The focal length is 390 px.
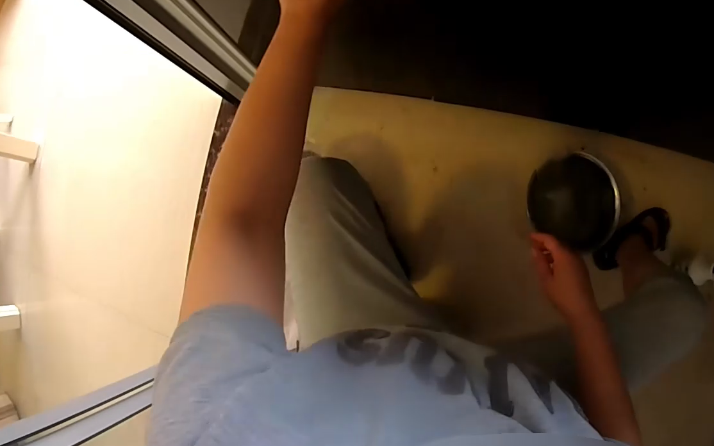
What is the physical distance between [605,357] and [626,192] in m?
0.636

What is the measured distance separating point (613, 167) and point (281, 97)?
2.834ft

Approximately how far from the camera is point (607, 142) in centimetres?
81.3

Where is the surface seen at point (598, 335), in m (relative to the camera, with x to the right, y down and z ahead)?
(0.279, 0.136, 0.384)

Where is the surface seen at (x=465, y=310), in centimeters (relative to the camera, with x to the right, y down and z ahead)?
(25.2, 20.7, 88.3)

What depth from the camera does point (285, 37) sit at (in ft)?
1.051

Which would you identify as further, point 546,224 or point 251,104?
point 546,224

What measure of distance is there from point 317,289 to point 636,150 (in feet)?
2.773

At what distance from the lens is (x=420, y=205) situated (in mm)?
894

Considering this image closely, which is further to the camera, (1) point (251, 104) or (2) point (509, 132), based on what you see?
(2) point (509, 132)

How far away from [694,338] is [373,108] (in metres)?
0.825

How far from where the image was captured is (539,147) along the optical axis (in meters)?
0.836

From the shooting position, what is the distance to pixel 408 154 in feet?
2.955

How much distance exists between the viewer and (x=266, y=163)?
307 mm

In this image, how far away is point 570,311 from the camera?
406 mm

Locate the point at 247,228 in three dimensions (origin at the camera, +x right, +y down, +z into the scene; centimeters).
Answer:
(-8.5, 0.5, 29.7)

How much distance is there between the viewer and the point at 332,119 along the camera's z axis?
93.3cm

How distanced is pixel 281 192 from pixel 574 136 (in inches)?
31.43

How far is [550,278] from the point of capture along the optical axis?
0.443 meters

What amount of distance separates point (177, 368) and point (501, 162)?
81.5 cm
